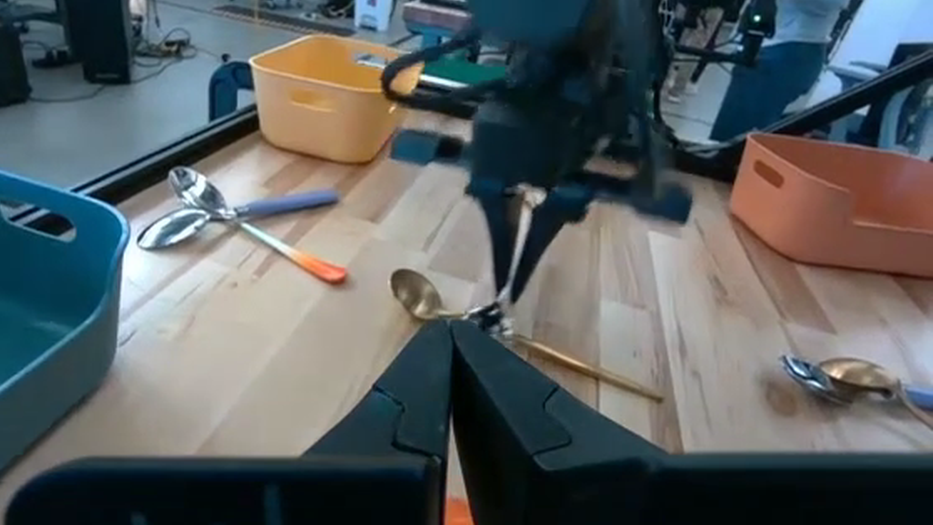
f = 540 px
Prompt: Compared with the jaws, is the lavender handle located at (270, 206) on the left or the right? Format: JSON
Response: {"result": "left"}

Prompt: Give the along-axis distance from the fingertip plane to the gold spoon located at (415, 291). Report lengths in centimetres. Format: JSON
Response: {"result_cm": 22.3}

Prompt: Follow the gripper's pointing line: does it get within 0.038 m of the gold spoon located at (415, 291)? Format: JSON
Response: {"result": false}

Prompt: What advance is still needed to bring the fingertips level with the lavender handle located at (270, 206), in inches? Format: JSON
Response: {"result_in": 12.5}

